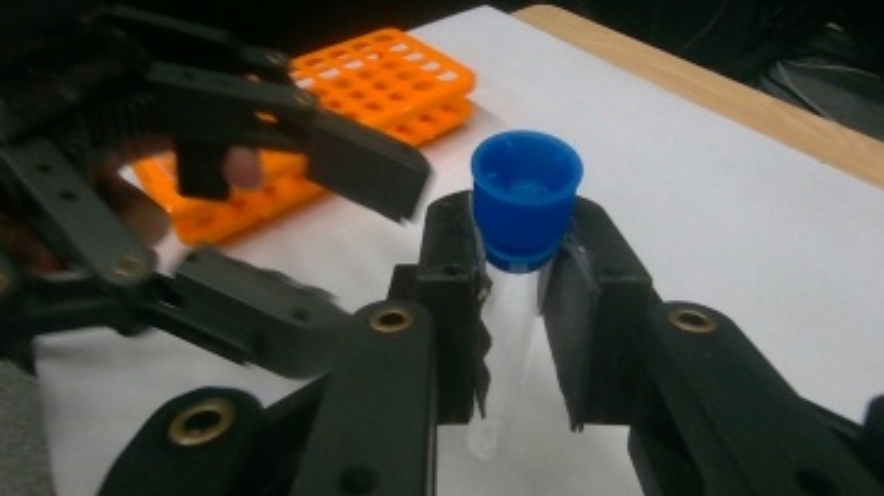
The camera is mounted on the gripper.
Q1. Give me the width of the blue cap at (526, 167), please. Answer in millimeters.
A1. ~13 millimeters

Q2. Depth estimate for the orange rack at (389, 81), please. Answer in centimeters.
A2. ~40.8 centimeters

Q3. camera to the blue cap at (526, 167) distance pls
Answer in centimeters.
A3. ~7.1 centimeters

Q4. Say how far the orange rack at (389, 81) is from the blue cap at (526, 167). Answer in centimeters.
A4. ~35.5 centimeters

